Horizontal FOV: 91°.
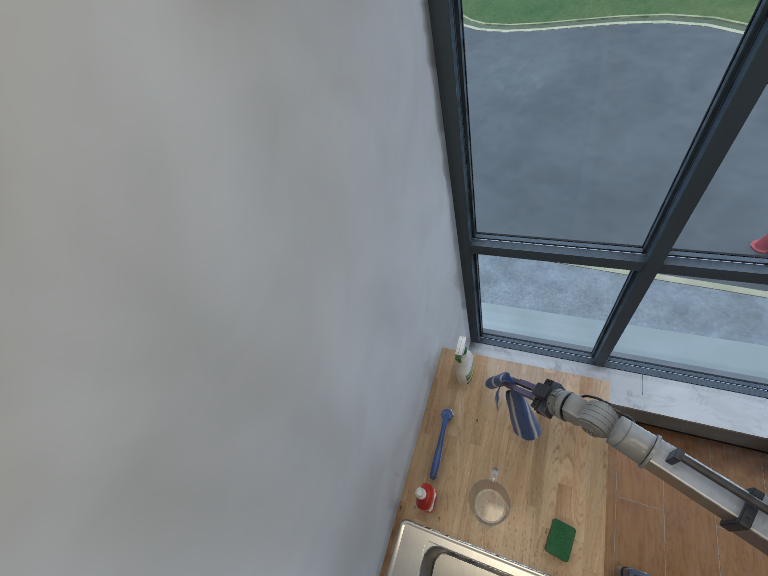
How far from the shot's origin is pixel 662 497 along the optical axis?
1843 mm

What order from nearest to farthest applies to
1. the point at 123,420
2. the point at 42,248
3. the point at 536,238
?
the point at 42,248
the point at 123,420
the point at 536,238

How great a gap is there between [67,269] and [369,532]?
1.051 meters

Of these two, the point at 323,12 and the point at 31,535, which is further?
the point at 323,12

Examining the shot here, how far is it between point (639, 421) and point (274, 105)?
2374 millimetres

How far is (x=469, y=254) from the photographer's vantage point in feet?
5.299

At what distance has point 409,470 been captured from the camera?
4.412ft

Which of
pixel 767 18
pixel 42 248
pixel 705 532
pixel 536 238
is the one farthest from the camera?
pixel 705 532

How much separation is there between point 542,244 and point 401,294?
0.765m

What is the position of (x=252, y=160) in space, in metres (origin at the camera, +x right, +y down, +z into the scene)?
(-0.157, -0.152, 0.449)

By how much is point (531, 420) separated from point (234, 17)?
1.127 metres

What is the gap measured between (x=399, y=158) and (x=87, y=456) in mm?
760

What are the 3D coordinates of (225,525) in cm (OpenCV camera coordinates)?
(-20.9, 31.3, 49.6)

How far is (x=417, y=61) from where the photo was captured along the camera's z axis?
2.903 ft

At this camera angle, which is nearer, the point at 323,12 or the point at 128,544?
the point at 128,544

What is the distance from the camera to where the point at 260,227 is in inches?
18.79

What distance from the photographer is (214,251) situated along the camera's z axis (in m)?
0.416

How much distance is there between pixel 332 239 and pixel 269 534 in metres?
0.484

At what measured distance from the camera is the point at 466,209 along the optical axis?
1400mm

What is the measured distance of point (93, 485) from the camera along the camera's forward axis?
33.0 centimetres

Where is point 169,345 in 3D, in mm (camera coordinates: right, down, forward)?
(-217, 58, 380)

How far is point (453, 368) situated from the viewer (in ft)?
4.976

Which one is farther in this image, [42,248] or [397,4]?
[397,4]
